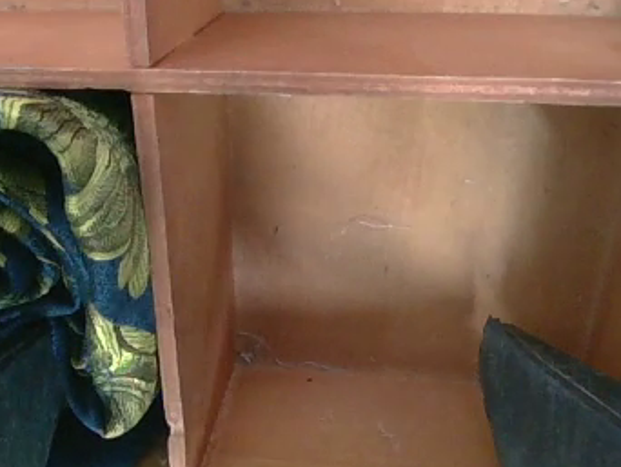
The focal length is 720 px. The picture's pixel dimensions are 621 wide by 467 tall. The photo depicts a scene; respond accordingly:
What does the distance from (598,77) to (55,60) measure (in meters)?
0.078

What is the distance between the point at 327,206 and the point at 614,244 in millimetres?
59

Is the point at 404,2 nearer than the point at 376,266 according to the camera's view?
Yes

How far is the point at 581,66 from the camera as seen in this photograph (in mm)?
103

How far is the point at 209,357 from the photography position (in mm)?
143

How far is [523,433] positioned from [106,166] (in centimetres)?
8.3

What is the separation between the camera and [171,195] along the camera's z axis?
114mm

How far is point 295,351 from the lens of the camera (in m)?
0.171

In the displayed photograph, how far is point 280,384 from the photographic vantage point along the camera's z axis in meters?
0.165

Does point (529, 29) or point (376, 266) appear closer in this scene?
point (529, 29)

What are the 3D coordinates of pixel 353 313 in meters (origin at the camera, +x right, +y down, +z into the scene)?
(0.010, 0.019, 0.165)

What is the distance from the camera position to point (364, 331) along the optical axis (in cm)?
16.7

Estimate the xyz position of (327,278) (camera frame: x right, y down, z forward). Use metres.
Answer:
(0.004, 0.010, 0.163)

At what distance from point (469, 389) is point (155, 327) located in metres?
0.081

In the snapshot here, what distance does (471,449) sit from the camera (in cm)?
14.8

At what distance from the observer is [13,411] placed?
0.391 ft

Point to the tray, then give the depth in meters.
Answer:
[400, 64], 0.103 meters

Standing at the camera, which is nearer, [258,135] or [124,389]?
[124,389]
